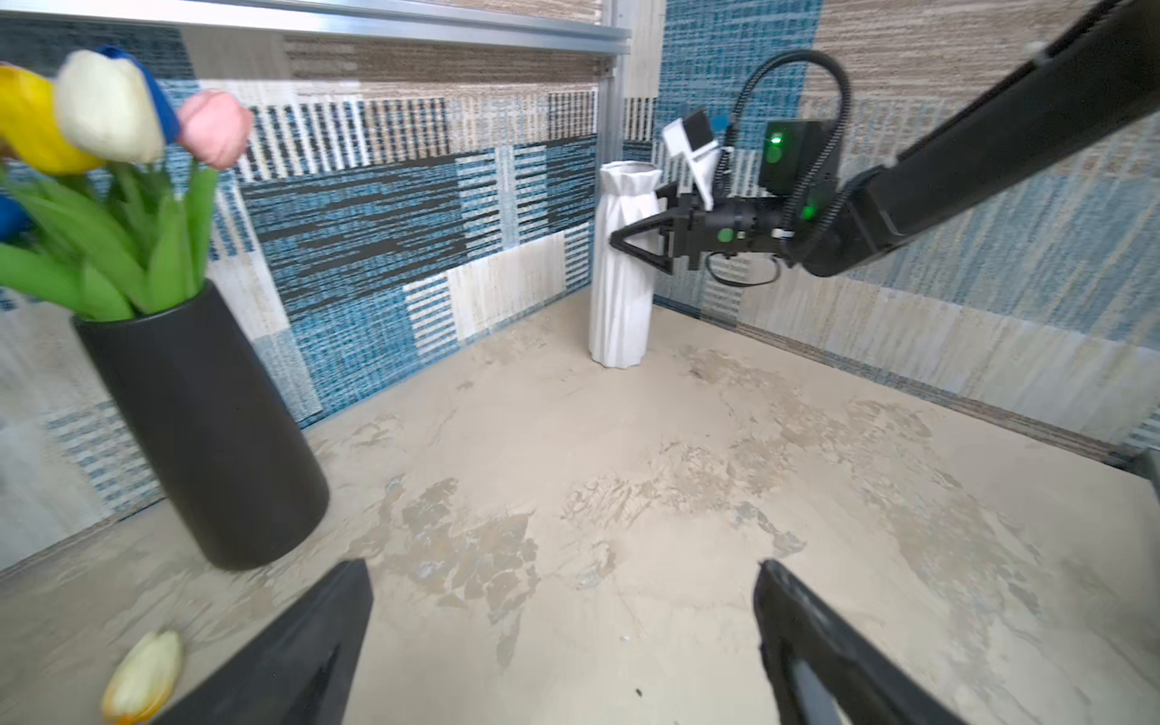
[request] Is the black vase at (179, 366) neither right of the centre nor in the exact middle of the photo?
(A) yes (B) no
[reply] A
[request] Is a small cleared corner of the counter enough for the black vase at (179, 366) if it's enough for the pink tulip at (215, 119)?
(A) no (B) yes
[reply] A
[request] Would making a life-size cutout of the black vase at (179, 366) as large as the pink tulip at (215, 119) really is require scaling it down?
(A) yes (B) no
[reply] A
